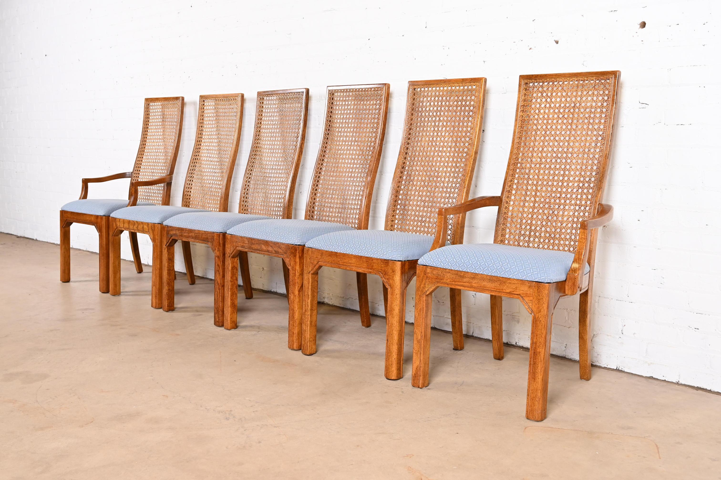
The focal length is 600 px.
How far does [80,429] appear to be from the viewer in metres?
1.72

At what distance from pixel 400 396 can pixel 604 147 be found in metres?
1.20

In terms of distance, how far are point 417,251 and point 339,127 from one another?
1064mm

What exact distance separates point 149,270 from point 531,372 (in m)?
3.04

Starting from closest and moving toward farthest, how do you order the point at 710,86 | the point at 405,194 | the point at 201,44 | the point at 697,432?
the point at 697,432
the point at 710,86
the point at 405,194
the point at 201,44

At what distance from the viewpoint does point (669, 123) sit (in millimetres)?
2252

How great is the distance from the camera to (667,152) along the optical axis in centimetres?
226

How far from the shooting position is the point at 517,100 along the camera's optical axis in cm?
246

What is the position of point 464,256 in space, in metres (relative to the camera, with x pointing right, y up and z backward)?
(0.34, -0.05, -1.98)

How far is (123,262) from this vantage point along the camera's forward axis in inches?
179

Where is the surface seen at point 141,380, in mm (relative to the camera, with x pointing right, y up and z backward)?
(-770, -493, -2123)

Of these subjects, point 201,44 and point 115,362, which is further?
point 201,44

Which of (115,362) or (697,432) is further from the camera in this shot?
(115,362)

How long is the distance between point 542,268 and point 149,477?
124 centimetres

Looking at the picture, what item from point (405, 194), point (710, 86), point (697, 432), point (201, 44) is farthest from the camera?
point (201, 44)

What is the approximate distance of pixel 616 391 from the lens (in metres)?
2.18

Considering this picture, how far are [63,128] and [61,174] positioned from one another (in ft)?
1.26

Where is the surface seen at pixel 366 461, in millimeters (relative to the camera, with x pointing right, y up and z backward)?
(17, -579, -1578)

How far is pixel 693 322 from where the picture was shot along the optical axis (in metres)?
2.25

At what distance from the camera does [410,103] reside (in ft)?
9.07

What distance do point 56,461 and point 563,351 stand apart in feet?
6.30

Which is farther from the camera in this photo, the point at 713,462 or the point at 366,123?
the point at 366,123

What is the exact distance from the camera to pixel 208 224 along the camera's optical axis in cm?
281
